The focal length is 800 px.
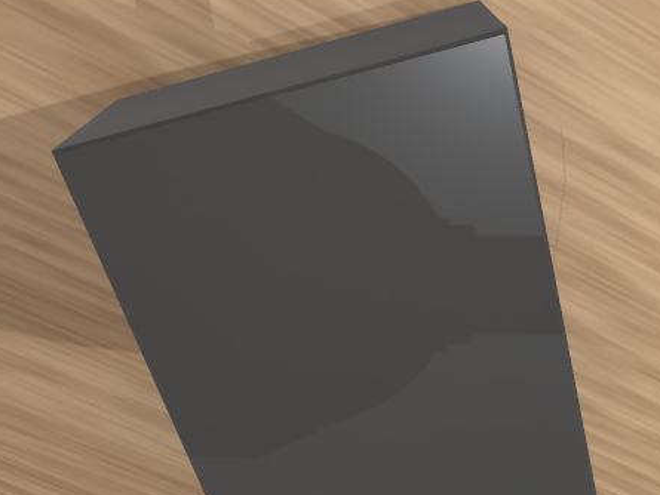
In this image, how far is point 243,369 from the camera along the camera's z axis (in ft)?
0.543

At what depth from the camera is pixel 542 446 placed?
0.169 metres

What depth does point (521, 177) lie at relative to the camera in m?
0.146

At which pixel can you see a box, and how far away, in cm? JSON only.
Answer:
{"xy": [347, 304], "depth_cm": 15.8}

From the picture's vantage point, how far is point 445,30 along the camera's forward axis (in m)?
0.151

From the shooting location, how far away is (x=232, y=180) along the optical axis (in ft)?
0.490

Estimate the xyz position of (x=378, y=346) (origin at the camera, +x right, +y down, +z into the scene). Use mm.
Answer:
(10, 20, 162)

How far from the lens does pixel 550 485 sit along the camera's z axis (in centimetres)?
17.3

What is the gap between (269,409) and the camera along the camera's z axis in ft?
0.555

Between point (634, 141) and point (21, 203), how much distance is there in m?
0.147

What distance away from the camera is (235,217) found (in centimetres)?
15.2

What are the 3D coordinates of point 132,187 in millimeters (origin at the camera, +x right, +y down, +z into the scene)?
(-36, -11, 151)
